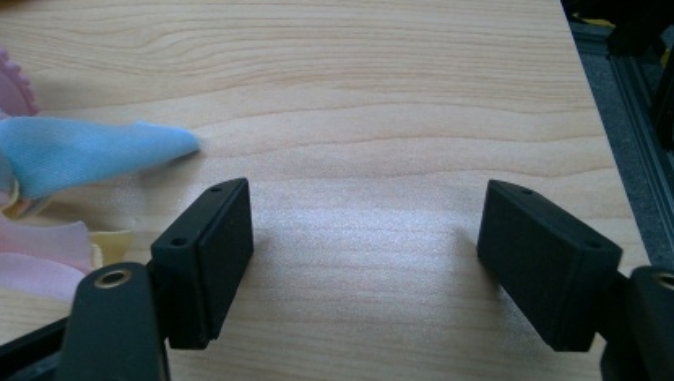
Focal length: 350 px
Can you tell me which is farther away, the spot at x=556, y=239 or the blue strip located at x=83, y=149?
blue strip located at x=83, y=149
How much distance separates the camera from the spot at x=34, y=169? (in metres)
0.085
The spot at x=158, y=190 is how far from the camera? (in metres)
0.114
